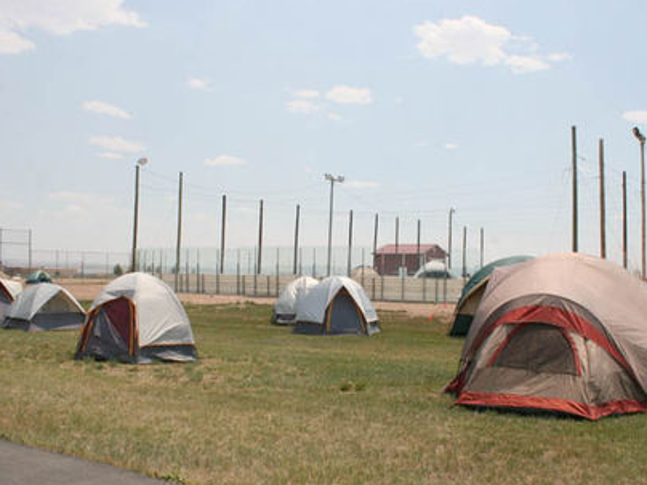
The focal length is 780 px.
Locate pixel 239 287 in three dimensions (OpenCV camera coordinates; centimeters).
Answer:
(-634, 341, 5911)

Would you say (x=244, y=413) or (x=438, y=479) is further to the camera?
(x=244, y=413)

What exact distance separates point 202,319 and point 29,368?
1716cm

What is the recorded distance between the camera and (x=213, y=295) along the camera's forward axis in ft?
187

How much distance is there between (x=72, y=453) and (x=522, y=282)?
23.3 ft

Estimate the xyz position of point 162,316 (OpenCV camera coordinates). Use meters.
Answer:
(-3.63, 1.67, 17.68)

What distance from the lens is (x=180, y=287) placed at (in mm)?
62435

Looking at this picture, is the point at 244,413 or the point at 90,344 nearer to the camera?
the point at 244,413

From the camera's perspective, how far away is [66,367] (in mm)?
16690

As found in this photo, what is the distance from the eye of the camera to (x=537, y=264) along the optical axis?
487 inches

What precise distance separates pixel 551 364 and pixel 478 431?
1.99m

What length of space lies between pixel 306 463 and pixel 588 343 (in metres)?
5.10

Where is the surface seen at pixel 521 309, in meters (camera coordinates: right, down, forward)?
(2.94, 1.00, 11.49)

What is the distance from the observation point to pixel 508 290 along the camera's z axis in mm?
12169

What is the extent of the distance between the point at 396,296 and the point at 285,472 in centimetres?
4369

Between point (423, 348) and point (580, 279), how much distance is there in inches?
388

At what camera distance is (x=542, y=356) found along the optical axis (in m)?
11.2

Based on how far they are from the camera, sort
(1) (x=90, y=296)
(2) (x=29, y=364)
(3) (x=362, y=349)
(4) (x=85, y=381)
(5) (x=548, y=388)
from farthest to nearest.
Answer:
(1) (x=90, y=296) > (3) (x=362, y=349) > (2) (x=29, y=364) > (4) (x=85, y=381) > (5) (x=548, y=388)

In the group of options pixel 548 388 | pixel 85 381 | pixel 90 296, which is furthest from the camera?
pixel 90 296

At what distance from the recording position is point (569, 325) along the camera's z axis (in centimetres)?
1115

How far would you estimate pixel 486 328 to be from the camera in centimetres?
1188

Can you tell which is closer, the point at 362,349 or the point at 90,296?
the point at 362,349

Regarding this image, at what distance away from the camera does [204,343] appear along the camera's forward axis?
2213cm
